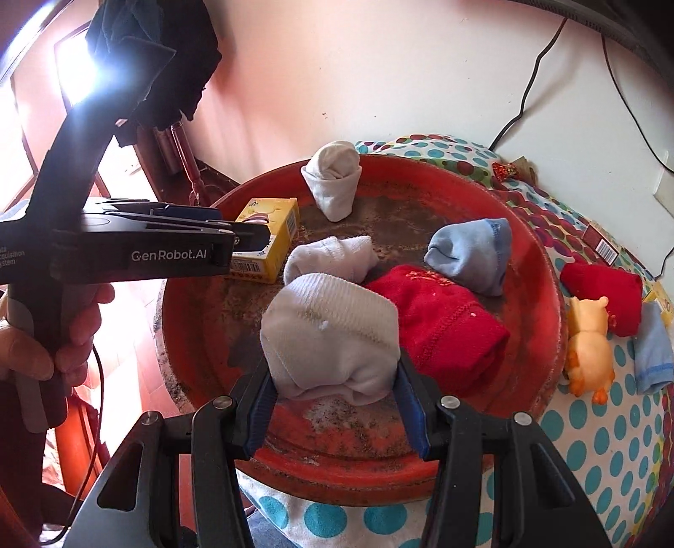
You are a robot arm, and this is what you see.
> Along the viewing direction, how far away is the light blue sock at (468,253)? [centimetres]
About 16.6 centimetres.
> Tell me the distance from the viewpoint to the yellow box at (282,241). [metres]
It's roughly 0.220 metres from the lens.
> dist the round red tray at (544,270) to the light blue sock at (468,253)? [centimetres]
Around 7.7 centimetres, point to point.
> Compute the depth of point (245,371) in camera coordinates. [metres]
I'd say 0.164 metres.
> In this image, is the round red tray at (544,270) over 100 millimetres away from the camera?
Yes.
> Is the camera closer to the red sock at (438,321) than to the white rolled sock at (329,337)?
No.
